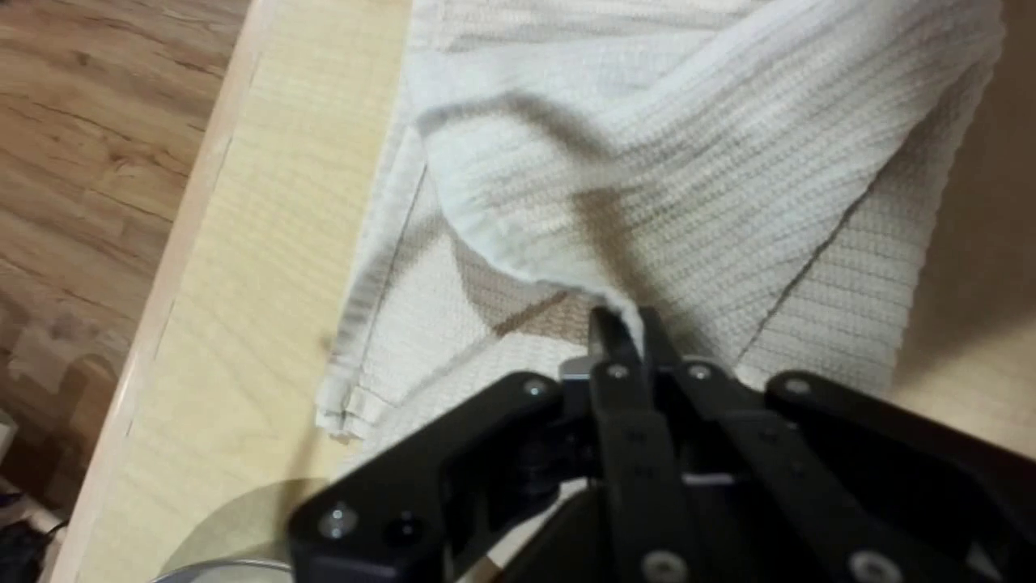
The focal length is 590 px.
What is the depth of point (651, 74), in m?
0.19
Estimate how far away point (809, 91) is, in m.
0.17
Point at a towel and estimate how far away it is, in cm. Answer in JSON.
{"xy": [674, 155], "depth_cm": 18.2}
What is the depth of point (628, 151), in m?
0.18
